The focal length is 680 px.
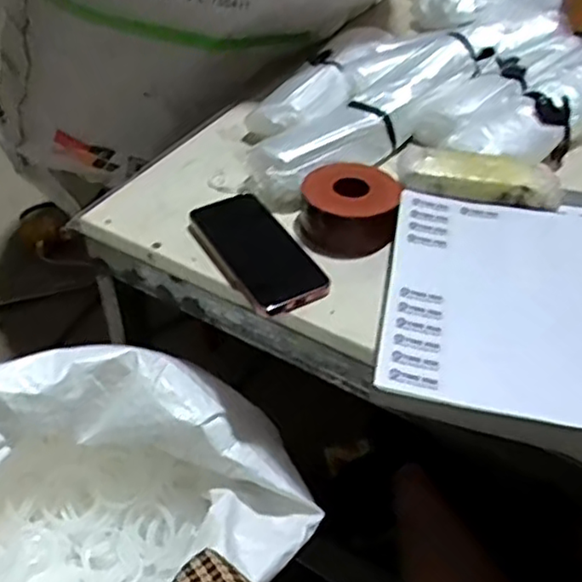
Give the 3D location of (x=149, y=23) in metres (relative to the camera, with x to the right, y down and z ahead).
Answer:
(-0.195, -0.370, 0.909)

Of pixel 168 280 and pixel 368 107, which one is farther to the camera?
pixel 368 107

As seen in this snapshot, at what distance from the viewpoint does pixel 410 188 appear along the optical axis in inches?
27.28

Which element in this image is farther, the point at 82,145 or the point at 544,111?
the point at 82,145

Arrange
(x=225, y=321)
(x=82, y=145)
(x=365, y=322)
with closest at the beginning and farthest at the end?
(x=365, y=322), (x=225, y=321), (x=82, y=145)

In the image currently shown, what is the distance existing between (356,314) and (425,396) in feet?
0.419

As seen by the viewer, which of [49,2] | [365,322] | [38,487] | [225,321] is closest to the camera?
[365,322]

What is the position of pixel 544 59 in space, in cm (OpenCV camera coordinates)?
(33.1, -30.2, 88.5)

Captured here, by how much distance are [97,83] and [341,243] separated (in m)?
0.523

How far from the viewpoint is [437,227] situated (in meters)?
0.660

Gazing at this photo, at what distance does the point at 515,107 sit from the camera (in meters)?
0.777

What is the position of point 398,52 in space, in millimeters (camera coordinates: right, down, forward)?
(142, -315, 886)

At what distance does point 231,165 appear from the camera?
78.5cm

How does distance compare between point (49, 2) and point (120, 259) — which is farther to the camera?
point (49, 2)

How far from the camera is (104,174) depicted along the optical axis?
1.113m

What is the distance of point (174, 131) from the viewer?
1.036m

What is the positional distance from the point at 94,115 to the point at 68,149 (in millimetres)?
86

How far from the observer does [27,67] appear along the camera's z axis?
1.033m

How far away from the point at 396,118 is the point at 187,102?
0.353 m

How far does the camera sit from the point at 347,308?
0.627m

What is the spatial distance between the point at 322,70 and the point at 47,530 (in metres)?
0.630

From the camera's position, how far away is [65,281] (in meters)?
1.432

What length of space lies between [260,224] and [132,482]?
355 millimetres
